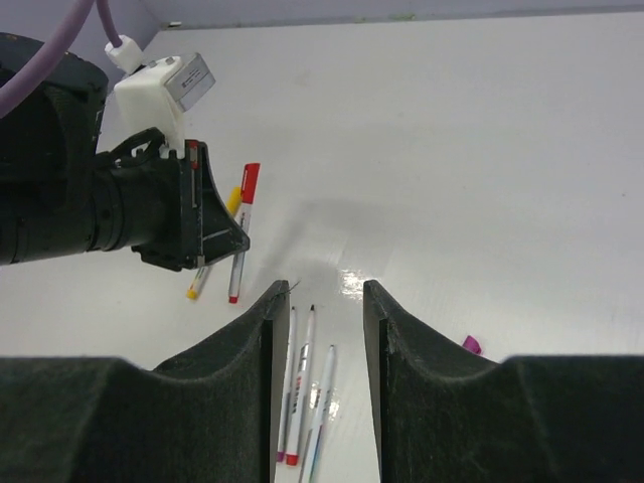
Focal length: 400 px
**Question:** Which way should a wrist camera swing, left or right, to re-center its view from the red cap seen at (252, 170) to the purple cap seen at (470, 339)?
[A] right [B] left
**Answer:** A

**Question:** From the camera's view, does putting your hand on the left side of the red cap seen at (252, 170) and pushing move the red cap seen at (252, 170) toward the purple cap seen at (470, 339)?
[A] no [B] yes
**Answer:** B

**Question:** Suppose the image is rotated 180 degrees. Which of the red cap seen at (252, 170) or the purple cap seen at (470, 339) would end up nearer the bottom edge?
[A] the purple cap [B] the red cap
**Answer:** B

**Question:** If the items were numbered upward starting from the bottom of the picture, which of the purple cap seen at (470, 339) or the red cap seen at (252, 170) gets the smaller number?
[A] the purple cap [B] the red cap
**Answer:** A

